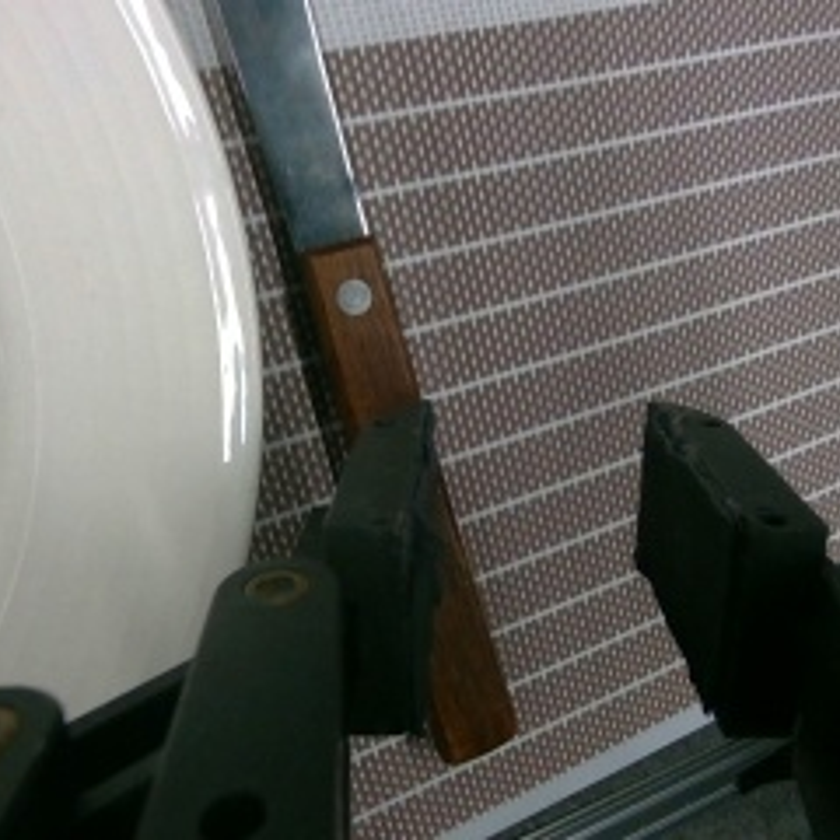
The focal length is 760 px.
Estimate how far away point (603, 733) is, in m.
0.17
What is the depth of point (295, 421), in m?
0.14
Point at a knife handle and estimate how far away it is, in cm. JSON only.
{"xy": [474, 715], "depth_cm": 14.3}
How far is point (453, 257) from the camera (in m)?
0.14
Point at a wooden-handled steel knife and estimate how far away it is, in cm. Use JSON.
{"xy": [348, 341], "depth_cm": 12.7}
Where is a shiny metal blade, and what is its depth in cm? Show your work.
Pixel: (320, 148)
Endpoints: (258, 128), (332, 108)
Apparent span = √((332 − 258)² + (128 − 108)²) = 77 px
Real span ≈ 1.3 cm
Depth = focal length × real span ÷ apparent span = 760 × 1.3 ÷ 77 = 12.8 cm
